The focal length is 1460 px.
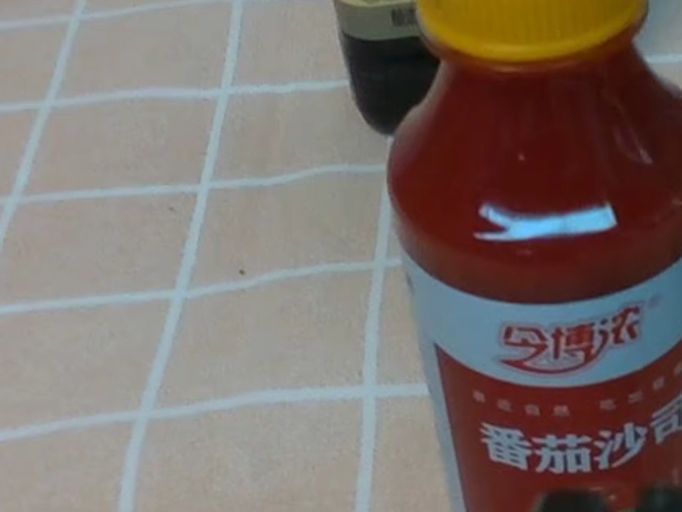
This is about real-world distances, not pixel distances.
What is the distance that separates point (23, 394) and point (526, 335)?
0.164 metres

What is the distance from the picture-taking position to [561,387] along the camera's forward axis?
21.2 cm

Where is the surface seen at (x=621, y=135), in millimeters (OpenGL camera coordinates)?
(37, 16, -195)

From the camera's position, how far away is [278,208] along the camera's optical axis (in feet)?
1.226

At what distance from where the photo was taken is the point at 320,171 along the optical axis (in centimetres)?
38.2

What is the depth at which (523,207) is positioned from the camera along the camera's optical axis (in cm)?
19.6

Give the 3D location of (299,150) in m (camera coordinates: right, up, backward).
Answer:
(-0.011, 0.028, -0.389)

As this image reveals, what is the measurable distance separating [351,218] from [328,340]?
0.137ft

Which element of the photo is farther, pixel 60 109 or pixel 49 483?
pixel 60 109

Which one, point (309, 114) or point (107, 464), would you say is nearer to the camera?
point (107, 464)

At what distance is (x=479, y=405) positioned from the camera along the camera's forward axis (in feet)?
0.727

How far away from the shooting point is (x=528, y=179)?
7.68 inches

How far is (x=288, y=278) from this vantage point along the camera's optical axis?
1.161 feet

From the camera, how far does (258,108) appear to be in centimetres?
40.7

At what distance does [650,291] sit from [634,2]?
41 millimetres

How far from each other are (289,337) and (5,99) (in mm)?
134

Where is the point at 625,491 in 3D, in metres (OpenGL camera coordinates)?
(0.045, -0.037, -0.229)

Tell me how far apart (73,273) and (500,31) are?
0.203 m

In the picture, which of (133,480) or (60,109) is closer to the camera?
(133,480)

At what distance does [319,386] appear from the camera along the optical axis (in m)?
0.326
